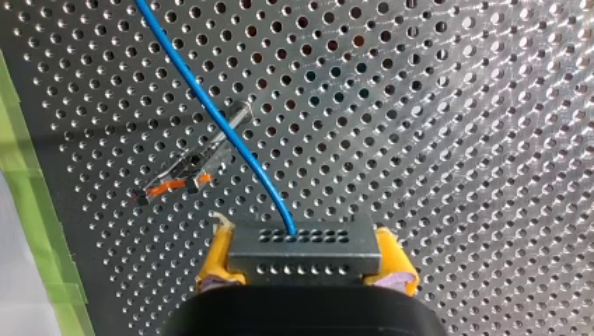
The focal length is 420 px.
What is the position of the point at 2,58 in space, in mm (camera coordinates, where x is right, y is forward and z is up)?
(-244, 346, 100)

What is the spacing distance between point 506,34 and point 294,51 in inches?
6.03

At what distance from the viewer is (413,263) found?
379mm

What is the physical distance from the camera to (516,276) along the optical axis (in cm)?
37.1

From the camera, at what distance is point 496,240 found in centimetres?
36.1

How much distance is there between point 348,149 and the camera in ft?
1.133

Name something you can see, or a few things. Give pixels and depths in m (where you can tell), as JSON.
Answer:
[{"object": "connector", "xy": [301, 242]}, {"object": "counter", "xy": [456, 140], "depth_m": 0.338}, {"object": "clipped post", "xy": [202, 154], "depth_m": 0.232}]

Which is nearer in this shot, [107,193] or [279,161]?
[279,161]

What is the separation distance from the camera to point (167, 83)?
0.339m

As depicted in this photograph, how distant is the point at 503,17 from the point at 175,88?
25.1 centimetres

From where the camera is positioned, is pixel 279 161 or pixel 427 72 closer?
pixel 427 72

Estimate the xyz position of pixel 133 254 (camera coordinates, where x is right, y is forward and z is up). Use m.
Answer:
(-0.160, 0.412, -0.072)

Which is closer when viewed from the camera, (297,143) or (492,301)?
(297,143)

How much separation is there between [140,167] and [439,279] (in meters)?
0.284

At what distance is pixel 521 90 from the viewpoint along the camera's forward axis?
1.040ft

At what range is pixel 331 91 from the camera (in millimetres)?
330

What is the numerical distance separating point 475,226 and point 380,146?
108mm

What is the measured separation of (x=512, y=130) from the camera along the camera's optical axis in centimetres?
32.9
